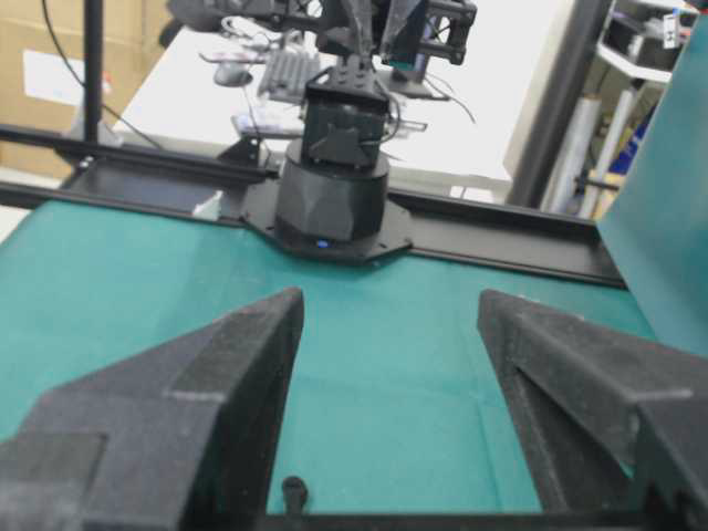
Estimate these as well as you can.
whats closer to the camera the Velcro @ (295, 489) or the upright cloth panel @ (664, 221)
Going with the Velcro.
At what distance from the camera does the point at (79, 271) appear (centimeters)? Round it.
Its depth is about 67 centimeters.
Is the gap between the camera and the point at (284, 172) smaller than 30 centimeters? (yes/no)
No
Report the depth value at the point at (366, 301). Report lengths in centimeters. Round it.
The point at (366, 301) sits about 70 centimeters away.
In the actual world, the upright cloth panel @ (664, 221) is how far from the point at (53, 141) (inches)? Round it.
About 28 inches apart.
